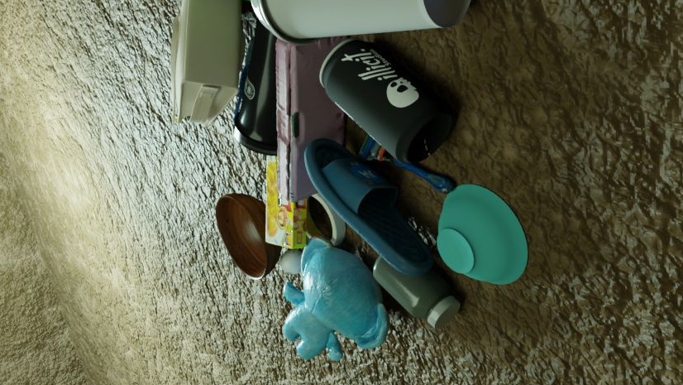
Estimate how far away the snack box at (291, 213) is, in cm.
110.6
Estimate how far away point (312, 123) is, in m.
0.938
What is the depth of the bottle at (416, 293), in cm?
94.0
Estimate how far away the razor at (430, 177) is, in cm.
89.9
